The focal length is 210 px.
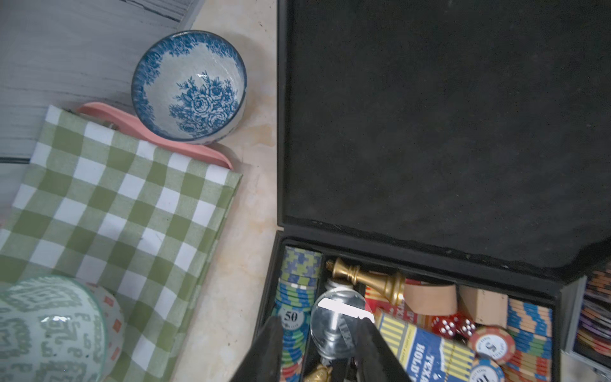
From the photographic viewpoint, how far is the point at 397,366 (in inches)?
2.53

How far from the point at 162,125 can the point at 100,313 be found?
0.179 m

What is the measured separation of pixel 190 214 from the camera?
243mm

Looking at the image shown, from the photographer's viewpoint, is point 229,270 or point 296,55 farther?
point 229,270

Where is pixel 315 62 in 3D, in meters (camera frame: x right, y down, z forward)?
(0.004, -0.077, 0.132)

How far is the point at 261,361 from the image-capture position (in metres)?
0.066

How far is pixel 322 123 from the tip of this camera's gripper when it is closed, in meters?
0.120

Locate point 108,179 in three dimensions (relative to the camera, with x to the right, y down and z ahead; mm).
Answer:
(-232, -18, 247)

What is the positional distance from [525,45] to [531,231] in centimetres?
16.7

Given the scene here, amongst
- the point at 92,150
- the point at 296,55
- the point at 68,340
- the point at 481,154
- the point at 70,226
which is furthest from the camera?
the point at 92,150

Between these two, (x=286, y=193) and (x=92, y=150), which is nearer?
(x=286, y=193)

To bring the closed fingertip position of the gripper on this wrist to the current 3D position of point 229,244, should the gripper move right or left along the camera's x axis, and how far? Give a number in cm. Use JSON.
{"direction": "left", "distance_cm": 9.1}

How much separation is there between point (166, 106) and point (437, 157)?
293 millimetres

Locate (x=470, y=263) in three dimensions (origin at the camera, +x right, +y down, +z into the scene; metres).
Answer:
(0.167, 0.065, 0.221)

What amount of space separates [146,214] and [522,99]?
0.343 metres

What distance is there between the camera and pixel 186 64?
0.257 meters

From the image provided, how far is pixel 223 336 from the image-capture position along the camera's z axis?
228mm

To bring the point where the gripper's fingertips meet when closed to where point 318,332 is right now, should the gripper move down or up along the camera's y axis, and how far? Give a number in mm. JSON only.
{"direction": "down", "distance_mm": 65}

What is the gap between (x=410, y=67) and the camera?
12.7 cm

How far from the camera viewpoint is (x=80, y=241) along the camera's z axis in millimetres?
223

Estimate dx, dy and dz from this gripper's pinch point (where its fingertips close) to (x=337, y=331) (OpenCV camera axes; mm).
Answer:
(25, 62, 95)

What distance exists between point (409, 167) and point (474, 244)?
0.124 m

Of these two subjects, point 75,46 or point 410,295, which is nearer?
point 410,295

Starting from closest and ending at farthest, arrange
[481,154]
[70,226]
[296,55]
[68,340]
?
[296,55], [481,154], [68,340], [70,226]

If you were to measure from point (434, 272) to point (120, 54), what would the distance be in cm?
47.6

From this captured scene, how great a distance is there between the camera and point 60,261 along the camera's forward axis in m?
0.220

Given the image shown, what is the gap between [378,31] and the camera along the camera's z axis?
117 millimetres
